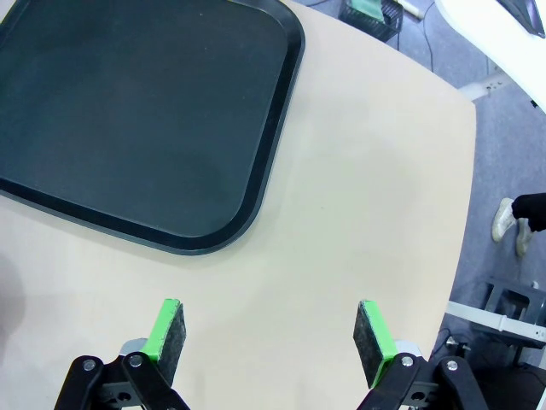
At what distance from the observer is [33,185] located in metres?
0.217

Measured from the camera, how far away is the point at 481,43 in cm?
36.3

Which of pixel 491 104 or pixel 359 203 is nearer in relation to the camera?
pixel 359 203

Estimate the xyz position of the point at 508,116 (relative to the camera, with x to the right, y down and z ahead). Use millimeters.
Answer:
(1472, -599, 1472)

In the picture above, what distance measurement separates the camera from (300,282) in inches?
10.89

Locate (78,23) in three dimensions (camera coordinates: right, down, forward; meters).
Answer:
(-0.201, -0.193, 0.225)

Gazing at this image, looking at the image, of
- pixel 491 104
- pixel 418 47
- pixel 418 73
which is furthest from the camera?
pixel 491 104

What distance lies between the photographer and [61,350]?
0.220 metres

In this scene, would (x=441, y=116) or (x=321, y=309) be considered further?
(x=441, y=116)

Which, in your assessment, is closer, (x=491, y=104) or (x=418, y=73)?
(x=418, y=73)

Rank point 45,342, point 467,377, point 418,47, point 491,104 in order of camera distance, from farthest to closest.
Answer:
point 491,104
point 418,47
point 45,342
point 467,377

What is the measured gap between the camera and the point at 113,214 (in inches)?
9.28

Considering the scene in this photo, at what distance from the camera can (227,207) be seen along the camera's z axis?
25.9 centimetres

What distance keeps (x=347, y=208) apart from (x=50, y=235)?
0.916 feet

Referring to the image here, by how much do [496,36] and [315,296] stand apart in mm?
536

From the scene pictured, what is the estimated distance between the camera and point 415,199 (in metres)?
0.311

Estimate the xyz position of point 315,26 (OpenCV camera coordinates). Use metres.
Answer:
(0.044, -0.199, 0.286)

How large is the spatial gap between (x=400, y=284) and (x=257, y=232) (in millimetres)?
165

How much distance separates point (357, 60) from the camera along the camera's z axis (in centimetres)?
29.6

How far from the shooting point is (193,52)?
0.255 m

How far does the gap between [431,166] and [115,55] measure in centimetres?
35.2

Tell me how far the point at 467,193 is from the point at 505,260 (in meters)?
1.585

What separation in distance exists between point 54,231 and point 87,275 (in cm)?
5.0
